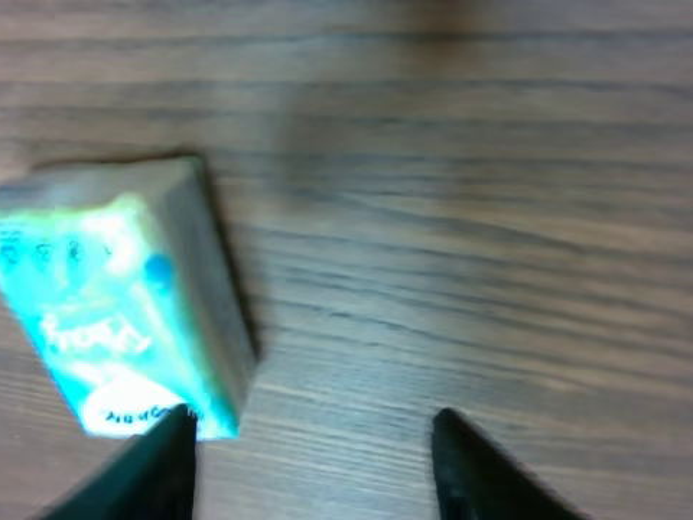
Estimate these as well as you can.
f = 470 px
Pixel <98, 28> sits 4 inches from the camera.
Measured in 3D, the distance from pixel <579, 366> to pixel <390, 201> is 3 inches.
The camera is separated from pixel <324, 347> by 6 inches.
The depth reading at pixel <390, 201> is 5 inches.
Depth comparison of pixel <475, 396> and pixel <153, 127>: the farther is pixel <475, 396>.
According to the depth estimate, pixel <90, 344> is 4 inches from the camera.
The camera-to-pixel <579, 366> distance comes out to 5 inches.
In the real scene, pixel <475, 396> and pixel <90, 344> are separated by 4 inches, point to point.
